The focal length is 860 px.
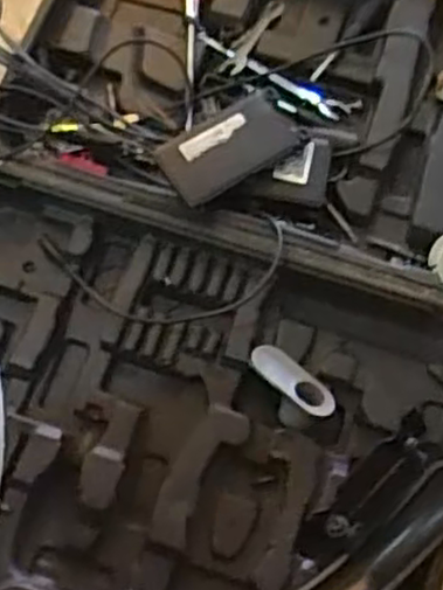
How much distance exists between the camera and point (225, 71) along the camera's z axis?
683 millimetres

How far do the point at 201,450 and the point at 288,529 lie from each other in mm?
79

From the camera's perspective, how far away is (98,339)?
0.62m

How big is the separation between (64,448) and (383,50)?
15.32 inches

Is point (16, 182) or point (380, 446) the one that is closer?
point (380, 446)

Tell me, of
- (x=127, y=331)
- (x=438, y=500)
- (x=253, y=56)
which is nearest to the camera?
(x=438, y=500)

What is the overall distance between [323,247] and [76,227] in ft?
0.61

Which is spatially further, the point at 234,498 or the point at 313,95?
the point at 313,95

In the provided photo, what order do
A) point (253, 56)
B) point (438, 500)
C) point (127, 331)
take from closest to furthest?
point (438, 500)
point (127, 331)
point (253, 56)

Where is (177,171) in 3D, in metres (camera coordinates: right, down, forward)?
(-0.032, -0.089, 0.617)

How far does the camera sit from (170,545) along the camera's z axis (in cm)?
56.5

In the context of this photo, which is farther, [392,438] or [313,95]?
[313,95]

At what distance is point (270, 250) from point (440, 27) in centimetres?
24.4

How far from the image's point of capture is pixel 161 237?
24.84 inches

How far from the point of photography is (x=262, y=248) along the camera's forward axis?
609 millimetres

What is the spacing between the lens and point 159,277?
0.63 meters

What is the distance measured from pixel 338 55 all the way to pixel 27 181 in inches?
10.32

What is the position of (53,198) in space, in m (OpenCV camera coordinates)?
(-0.124, -0.071, 0.636)

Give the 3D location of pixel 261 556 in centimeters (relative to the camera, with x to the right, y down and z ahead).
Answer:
(2.6, 17.2, 56.8)

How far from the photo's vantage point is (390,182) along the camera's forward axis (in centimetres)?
64.9

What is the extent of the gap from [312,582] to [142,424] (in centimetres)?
15.9

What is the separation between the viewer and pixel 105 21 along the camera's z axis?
69.8 centimetres

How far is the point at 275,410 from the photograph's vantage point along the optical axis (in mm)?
597
